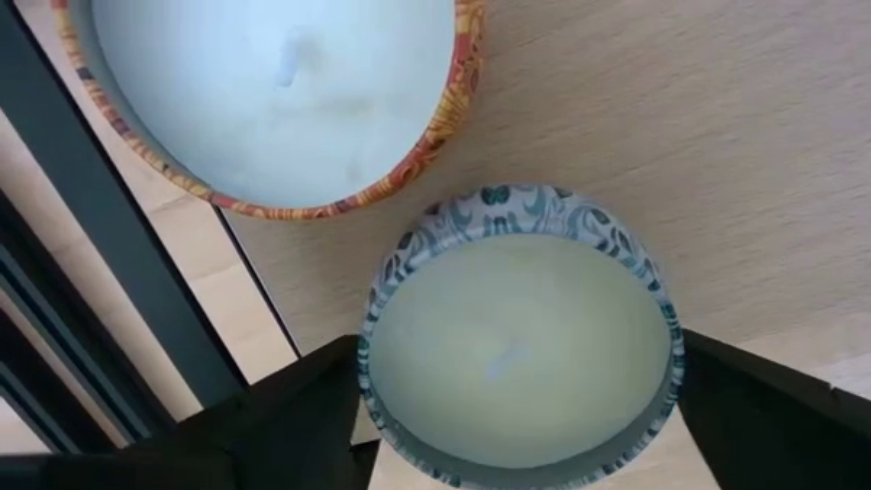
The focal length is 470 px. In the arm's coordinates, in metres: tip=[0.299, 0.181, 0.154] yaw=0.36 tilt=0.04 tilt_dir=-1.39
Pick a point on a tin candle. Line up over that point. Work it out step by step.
Tin candle: at (519, 348)
Where the gripper would land: (510, 347)
Gap right in the picture: about 0.001 m
Gap up in the picture: about 0.006 m
Picture right, in the arm's axes = (cos(yaw), sin(yaw)) = (cos(0.36), sin(0.36)) = (0.936, 0.352)
Picture up, in the arm's axes = (-sin(yaw), cos(yaw)) = (-0.352, 0.936)
Move = gap right * picture right + gap up * picture up = 0.001 * (0.936, 0.352) + 0.006 * (-0.352, 0.936) = (-0.001, 0.006) m
Target = tip + move = (0.299, 0.181) + (-0.001, 0.006) = (0.298, 0.187) m
Length of the move = sqrt((-0.001)^2 + 0.006^2) = 0.006 m
Lined up to begin with (within 0.02 m)? 0.006 < 0.02, so yes
